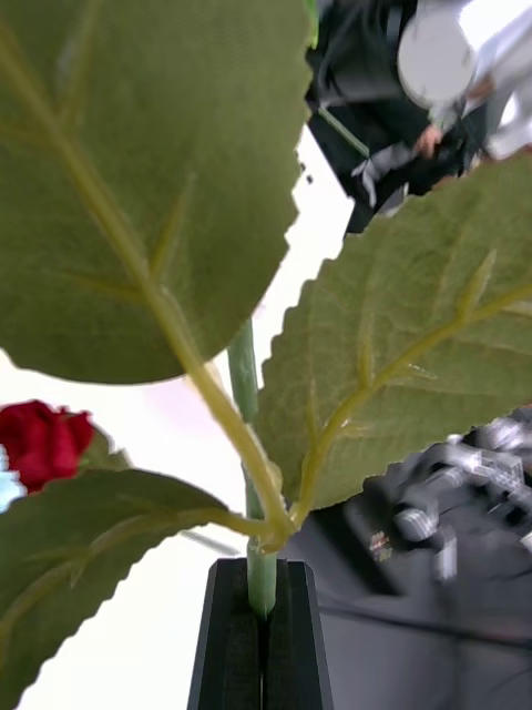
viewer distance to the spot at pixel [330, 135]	1.5 m
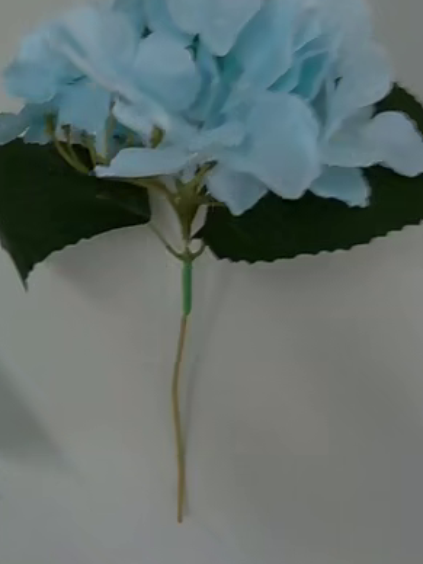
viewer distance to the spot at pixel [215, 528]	0.3 m
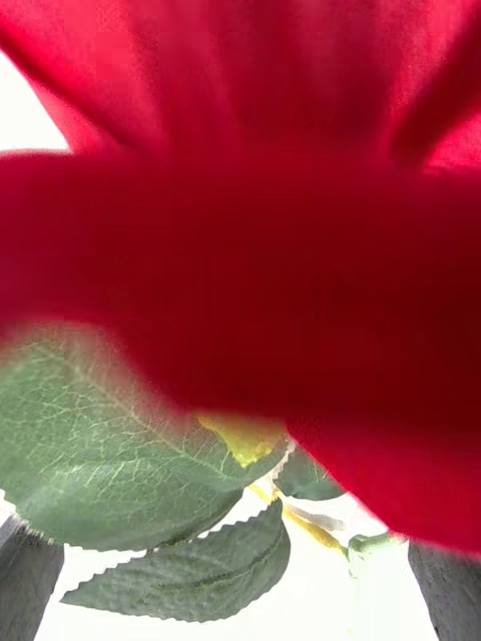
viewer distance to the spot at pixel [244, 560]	0.1 m
